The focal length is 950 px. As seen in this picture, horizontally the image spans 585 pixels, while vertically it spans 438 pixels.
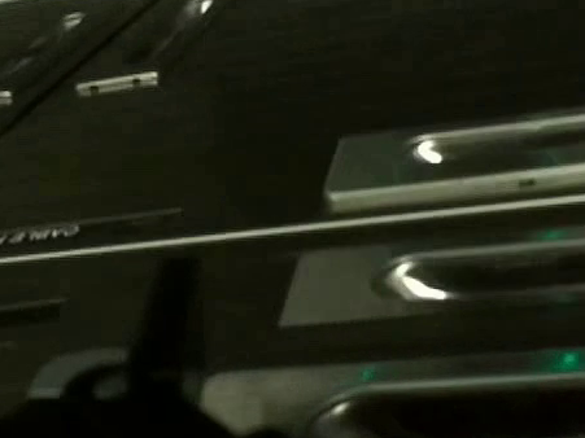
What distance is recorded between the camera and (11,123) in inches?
20.10

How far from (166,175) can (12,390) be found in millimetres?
149

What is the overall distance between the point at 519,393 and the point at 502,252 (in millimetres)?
66

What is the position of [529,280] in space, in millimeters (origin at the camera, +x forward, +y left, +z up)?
(259, -65, -17)

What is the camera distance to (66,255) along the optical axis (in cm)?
34.3

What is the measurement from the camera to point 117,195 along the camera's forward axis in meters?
0.39

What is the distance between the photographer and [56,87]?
57.3 cm

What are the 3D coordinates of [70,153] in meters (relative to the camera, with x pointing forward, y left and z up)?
(0.449, 0.104, 0.031)

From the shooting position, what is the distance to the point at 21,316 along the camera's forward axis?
0.31 metres

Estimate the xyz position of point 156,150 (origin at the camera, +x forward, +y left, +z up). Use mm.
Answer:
(430, 61, 30)

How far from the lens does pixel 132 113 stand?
49.2 cm

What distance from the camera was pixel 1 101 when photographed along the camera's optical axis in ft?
1.83

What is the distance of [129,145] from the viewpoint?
44.5 centimetres

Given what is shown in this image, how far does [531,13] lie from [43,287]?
31.2 cm

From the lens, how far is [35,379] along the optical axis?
10.36 inches

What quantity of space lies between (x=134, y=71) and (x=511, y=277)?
1.172 feet

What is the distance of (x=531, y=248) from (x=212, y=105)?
24.0cm
